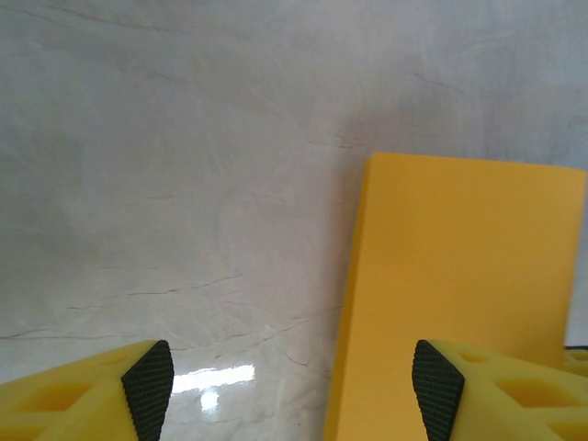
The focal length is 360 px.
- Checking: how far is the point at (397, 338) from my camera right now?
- about 0.159 m
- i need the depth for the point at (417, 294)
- about 0.158 m
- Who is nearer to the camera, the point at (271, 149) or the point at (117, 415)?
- the point at (117, 415)
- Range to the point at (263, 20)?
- about 0.141 m
